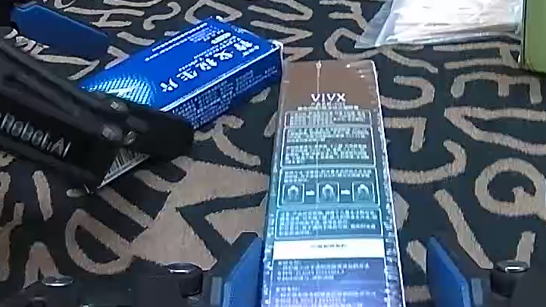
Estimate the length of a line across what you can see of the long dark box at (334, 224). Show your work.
Physical size ≈ 3.3 cm
Endpoints: (265, 222), (396, 226)
Size in pixels = sqrt((396 - 265)^2 + (226 - 222)^2) = 131 px
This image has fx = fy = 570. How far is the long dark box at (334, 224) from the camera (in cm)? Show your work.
Distance from the camera = focal length * physical size / size in pixels = 570 * 3.3 / 131 = 14.4 cm
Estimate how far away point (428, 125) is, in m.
0.240
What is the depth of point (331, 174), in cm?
15.4
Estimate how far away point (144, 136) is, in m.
0.203
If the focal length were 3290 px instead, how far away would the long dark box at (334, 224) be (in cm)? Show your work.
Distance from the camera = focal length * physical size / size in pixels = 3290 * 3.3 / 131 = 82.9 cm
